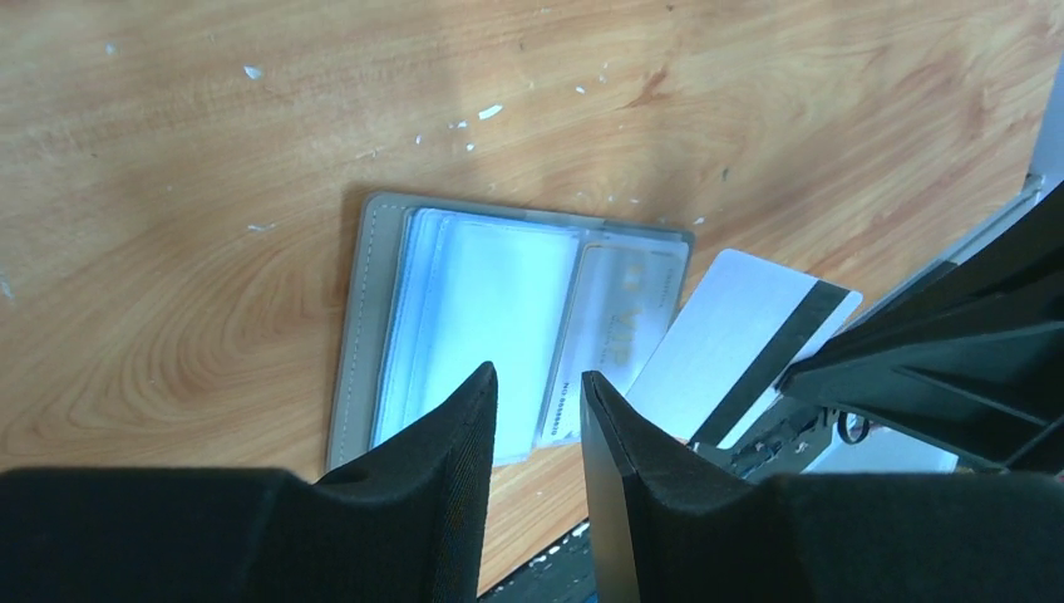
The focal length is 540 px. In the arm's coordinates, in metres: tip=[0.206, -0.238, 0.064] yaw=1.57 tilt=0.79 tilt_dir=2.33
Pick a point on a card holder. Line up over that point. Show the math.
Card holder: at (530, 289)
Going straight down, the gripper lands at: (461, 322)
Gap right in the image ≈ 0.028 m
Gap up in the image ≈ 0.007 m
Image right, in the arm's axes = (cos(yaw), sin(yaw)) = (cos(1.57), sin(1.57)) = (0.001, 1.000)
Image up, in the arm's axes = (-sin(yaw), cos(yaw)) = (-1.000, 0.001)
Move = gap right × image right + gap up × image up = 0.028 × (0.001, 1.000) + 0.007 × (-1.000, 0.001) = (-0.007, 0.028) m
New position = tip + move = (0.206, -0.238) + (-0.007, 0.028) = (0.199, -0.210) m
Distance to move = √((-0.007)² + 0.028²) = 0.029 m
Lined up already (within 0.02 m)? 0.029 ≥ 0.02, so no
